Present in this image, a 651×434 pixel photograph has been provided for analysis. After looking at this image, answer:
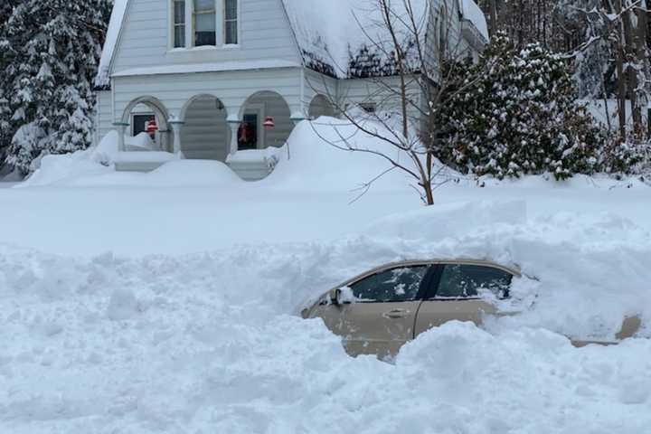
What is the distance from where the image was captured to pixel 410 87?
63.8 ft

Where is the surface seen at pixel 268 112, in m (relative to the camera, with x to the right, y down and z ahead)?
(-1.85, -3.42, 22.06)

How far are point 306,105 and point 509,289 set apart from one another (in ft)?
42.5

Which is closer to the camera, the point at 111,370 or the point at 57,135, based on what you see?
the point at 111,370

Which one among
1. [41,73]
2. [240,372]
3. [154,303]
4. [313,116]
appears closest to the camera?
[240,372]

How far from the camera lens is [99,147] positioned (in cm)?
2109

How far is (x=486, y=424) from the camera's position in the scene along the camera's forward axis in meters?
4.52

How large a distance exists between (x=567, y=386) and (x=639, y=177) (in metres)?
13.4

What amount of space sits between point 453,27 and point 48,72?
1666 cm

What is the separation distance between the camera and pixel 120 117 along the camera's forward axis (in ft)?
66.2

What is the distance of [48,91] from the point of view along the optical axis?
28.3m

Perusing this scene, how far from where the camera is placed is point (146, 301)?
800cm

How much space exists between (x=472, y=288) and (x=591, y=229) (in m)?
1.96

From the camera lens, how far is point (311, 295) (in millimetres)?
7785

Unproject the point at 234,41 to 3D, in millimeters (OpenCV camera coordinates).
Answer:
(-2595, -5022, 19266)

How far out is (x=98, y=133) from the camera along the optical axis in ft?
74.2

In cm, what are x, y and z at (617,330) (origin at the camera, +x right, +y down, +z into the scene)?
(249, 97, 575)

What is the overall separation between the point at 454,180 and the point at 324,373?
1192cm

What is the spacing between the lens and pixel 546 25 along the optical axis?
4122 cm

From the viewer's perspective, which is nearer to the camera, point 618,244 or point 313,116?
point 618,244

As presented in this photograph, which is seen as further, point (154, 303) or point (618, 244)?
point (154, 303)

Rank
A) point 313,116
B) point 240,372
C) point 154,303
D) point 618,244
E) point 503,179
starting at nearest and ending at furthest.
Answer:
point 240,372 < point 618,244 < point 154,303 < point 503,179 < point 313,116

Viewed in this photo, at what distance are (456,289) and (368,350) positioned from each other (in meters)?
0.98
